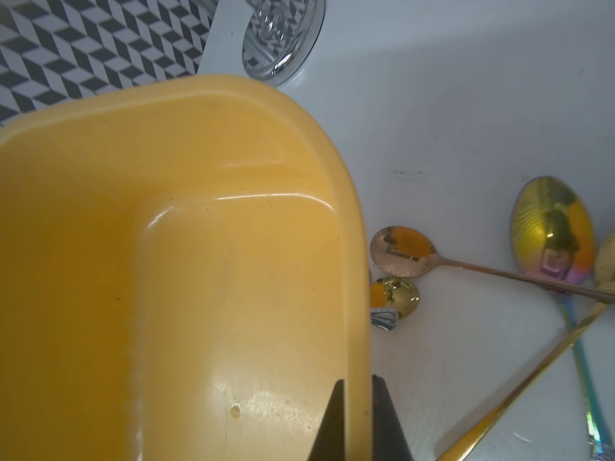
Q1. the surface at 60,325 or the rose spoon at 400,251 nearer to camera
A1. Looking at the surface at 60,325 and the rose spoon at 400,251, what sits nearer the lens is the surface at 60,325.

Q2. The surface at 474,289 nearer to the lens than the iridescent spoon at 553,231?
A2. No

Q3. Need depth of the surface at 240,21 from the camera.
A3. The camera's distance to the surface at 240,21 comes out to 0.500 m.

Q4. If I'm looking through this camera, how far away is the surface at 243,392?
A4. The camera is separated from the surface at 243,392 by 0.137 m.

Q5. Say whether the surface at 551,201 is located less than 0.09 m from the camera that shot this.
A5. No

